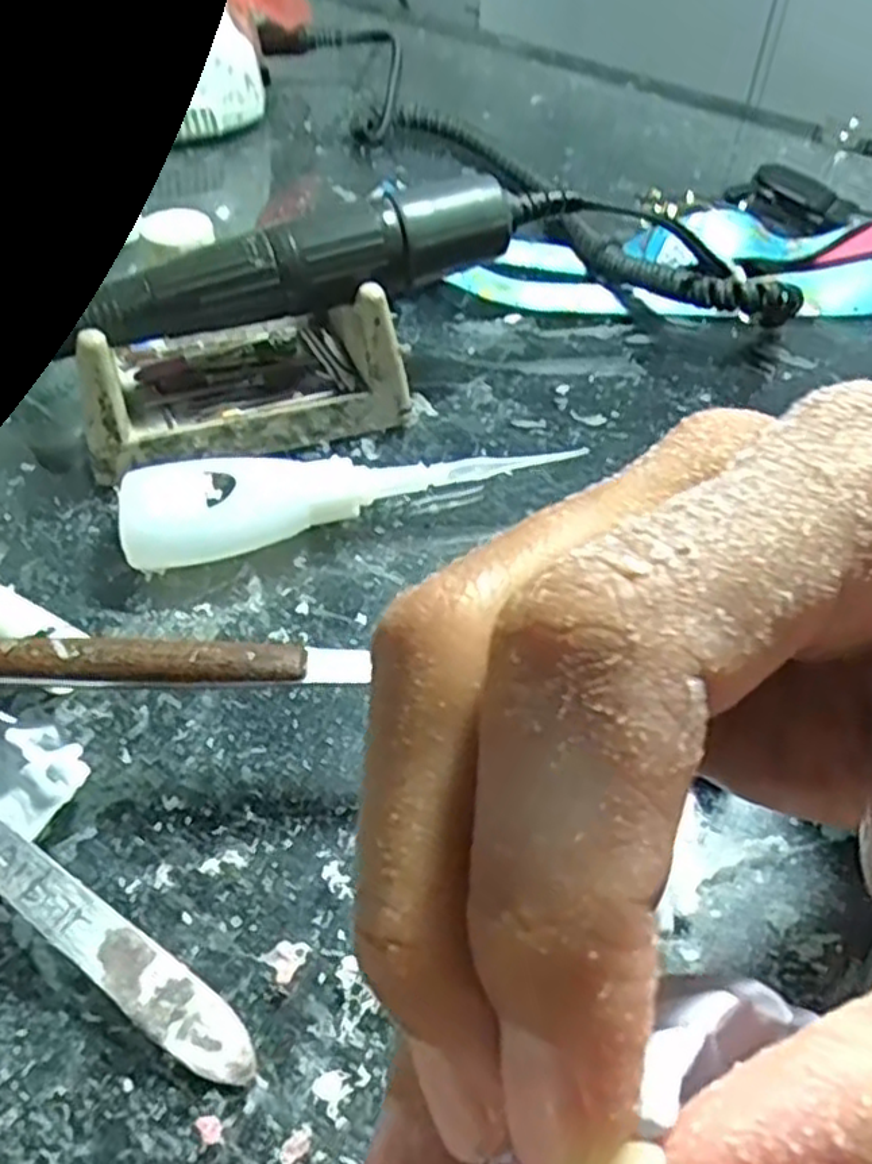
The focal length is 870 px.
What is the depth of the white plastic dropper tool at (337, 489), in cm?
24.7
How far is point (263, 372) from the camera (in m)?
0.254
